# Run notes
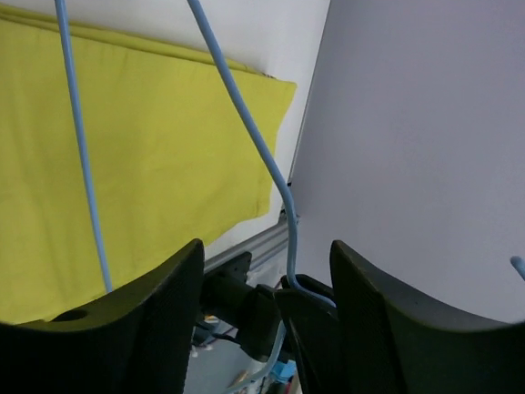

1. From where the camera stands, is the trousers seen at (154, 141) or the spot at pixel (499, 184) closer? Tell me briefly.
The trousers seen at (154, 141) is closest.
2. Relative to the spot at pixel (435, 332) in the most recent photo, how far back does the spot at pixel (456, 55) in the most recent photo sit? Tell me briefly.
Roughly 0.537m.
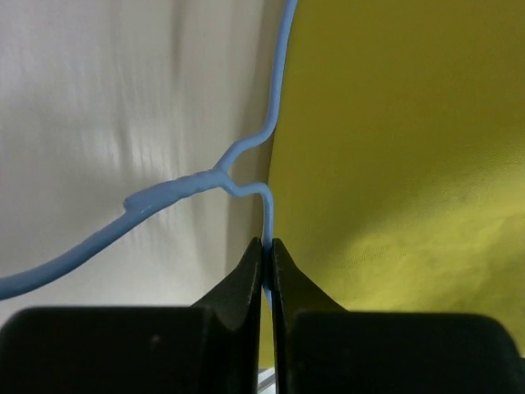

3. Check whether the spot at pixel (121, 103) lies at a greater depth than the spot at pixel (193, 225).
No
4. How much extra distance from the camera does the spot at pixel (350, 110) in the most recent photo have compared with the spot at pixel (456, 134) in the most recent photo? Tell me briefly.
0.024m behind.
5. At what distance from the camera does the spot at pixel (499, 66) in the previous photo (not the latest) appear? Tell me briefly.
I'd estimate 0.565m.
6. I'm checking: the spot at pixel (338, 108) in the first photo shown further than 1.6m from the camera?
No
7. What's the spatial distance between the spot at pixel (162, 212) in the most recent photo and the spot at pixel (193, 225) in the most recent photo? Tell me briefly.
That's roughly 0.020m.
